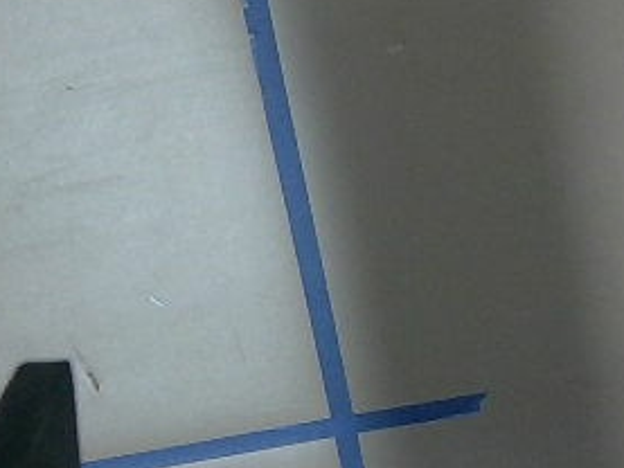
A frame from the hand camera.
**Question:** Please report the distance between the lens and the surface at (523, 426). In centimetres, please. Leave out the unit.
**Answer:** 47

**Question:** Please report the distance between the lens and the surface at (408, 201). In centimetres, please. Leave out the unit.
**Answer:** 42

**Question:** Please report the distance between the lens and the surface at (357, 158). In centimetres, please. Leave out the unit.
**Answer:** 42

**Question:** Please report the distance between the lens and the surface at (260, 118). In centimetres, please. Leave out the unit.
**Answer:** 41

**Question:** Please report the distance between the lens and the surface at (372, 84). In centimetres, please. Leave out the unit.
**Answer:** 40

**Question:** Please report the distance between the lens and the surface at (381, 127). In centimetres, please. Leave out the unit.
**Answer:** 41

